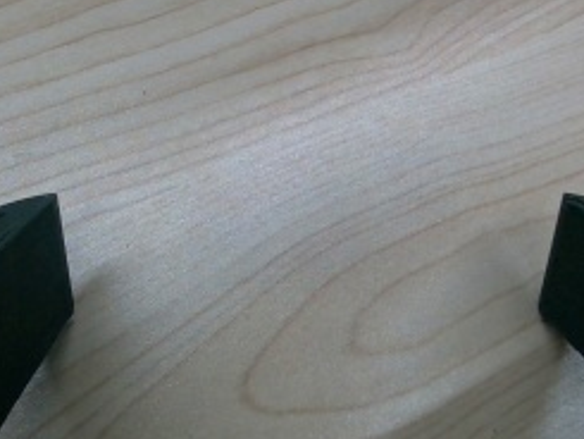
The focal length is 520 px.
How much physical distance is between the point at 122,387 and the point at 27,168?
56 mm

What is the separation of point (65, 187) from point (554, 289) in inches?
4.04

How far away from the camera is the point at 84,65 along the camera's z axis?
5.06 inches

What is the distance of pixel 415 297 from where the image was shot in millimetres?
110

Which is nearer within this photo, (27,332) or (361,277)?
(27,332)

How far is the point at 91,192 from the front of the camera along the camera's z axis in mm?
115

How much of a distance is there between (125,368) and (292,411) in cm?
3.4

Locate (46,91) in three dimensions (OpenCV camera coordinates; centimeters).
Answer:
(-6.1, -3.2, 12.5)

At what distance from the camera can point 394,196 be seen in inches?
4.69

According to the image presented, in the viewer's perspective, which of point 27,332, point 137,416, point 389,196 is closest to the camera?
point 27,332

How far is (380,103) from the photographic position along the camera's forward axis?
0.423 ft

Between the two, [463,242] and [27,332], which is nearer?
[27,332]

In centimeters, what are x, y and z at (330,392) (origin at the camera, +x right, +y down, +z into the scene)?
(0.7, 3.3, 10.1)

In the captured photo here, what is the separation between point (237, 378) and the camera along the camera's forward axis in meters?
0.101

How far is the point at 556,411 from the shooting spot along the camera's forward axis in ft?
0.335

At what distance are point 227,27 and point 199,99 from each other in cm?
2.4

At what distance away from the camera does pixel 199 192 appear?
0.383 ft

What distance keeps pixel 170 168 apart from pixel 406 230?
5.5 centimetres

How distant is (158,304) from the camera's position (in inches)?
4.18

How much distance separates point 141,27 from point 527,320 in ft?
0.381

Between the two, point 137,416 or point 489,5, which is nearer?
point 137,416

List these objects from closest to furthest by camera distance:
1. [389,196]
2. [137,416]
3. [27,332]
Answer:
[27,332] < [137,416] < [389,196]

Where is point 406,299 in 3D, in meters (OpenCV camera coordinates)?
(0.024, 0.017, 0.110)
